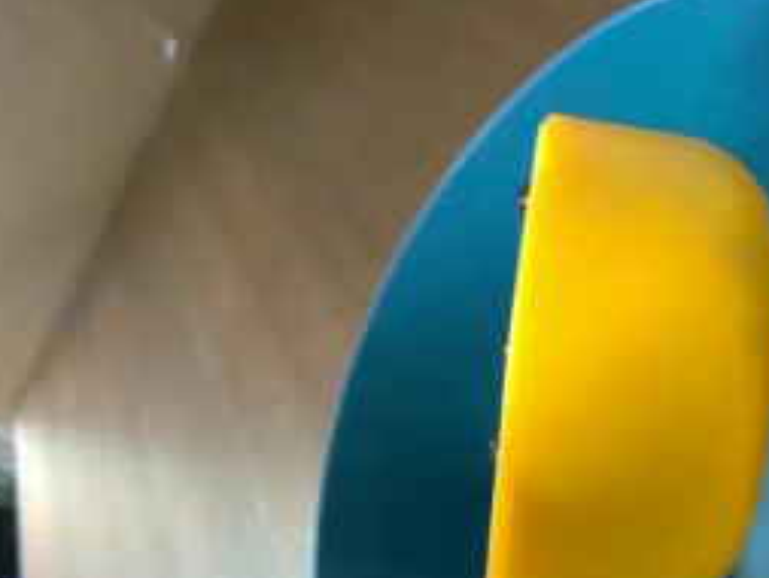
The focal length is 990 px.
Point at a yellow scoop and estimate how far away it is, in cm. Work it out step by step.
Location: (645, 342)
Edge pixels: (503, 418), (766, 447)
Size in the image = sqrt((766 - 503)^2 + (447 - 418)^2) = 265 px
True size: about 2.9 cm
Distance from the camera = focal length * true size / size in the image = 990 * 2.9 / 265 = 10.8 cm
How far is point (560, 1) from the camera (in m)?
0.424
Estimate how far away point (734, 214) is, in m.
0.111
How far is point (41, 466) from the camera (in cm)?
81.8
